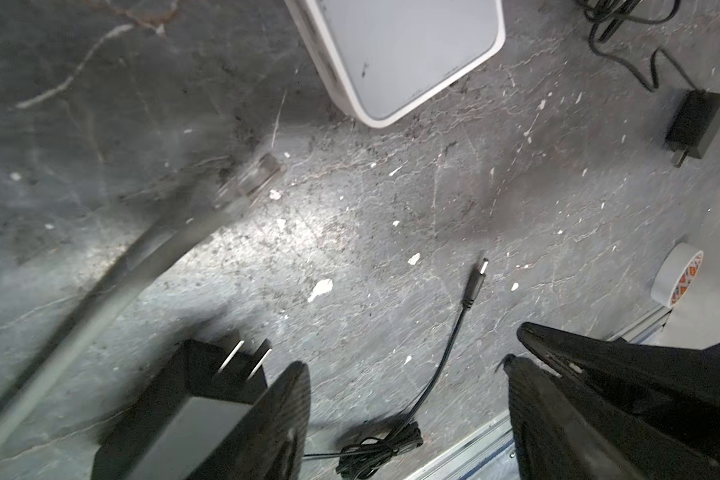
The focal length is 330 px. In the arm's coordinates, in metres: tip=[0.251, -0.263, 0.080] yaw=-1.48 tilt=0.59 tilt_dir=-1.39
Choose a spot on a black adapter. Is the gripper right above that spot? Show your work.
Black adapter: at (184, 413)
Where the gripper would land: (319, 259)
Offset right in the picture: about -0.057 m
Offset up in the picture: about -0.022 m
Picture right, in the arm's axes = (cos(yaw), sin(yaw)) = (cos(-1.48), sin(-1.48)) = (0.091, -0.996)
Picture up, in the arm's axes = (-sin(yaw), cos(yaw)) = (0.996, 0.091)
Move = offset right * picture right + offset up * picture up = -0.057 * (0.091, -0.996) + (-0.022) * (0.996, 0.091) = (-0.027, 0.055) m
Goal = tip + move = (0.251, -0.263) + (-0.027, 0.055) = (0.224, -0.208) m
Distance to move = sqrt((-0.027)^2 + 0.055^2) = 0.061 m
Lined up (within 0.02 m)? 0.061 >= 0.02, so no
